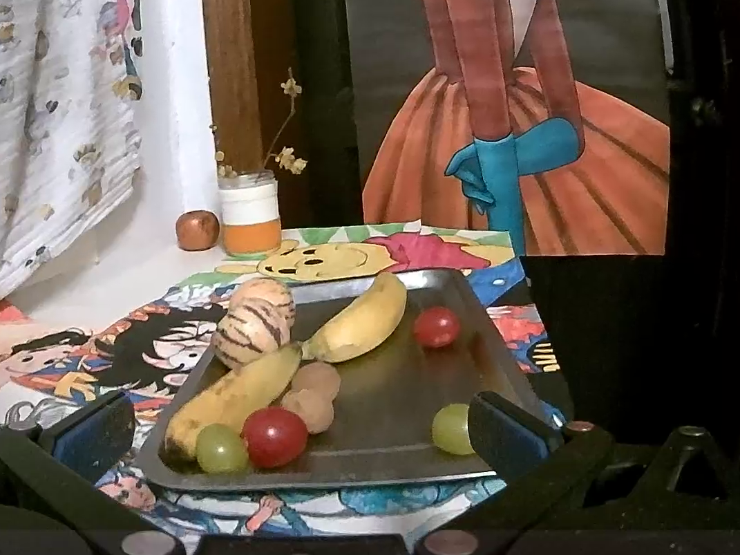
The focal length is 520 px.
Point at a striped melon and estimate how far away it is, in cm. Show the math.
Location: (254, 323)
Edge pixels: (214, 346), (281, 314)
Size in pixels = √((281 - 214)² + (346 - 314)²) = 74 px
Real size ≈ 4.9 cm
Distance = focal length × real size / size in pixels = 520 × 4.9 / 74 = 34.4 cm
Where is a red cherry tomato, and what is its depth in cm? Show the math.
Location: (273, 435)
Edge pixels: (247, 446), (306, 427)
Size in pixels = √((306 - 247)² + (446 - 427)²) = 62 px
Real size ≈ 3.0 cm
Distance = focal length × real size / size in pixels = 520 × 3.0 / 62 = 25.2 cm
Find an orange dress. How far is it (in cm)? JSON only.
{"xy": [517, 92], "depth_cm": 81.3}
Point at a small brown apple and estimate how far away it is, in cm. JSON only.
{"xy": [198, 231], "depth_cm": 74.0}
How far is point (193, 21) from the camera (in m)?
0.736
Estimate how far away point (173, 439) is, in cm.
24.0
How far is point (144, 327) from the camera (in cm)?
45.0
